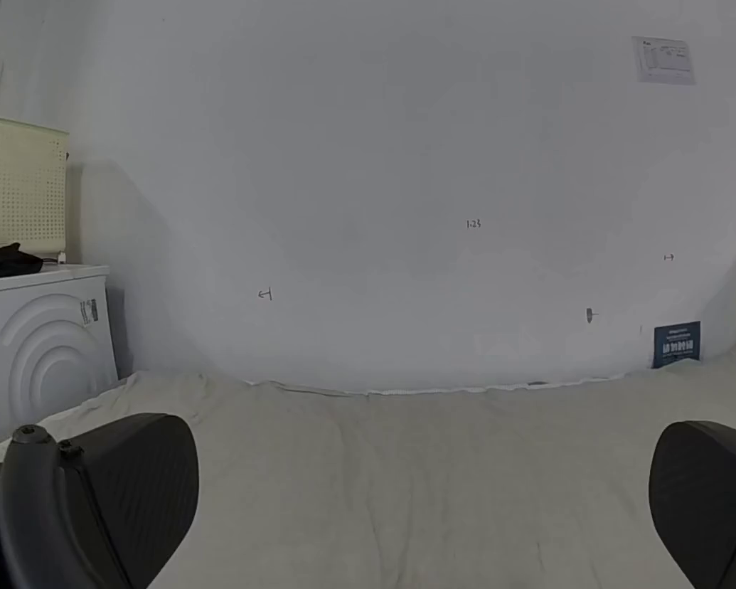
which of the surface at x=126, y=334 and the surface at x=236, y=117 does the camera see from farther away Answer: surface at x=126, y=334
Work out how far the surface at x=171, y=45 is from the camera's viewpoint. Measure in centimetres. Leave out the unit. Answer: 119.9
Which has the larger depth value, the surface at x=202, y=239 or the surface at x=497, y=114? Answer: surface at x=202, y=239
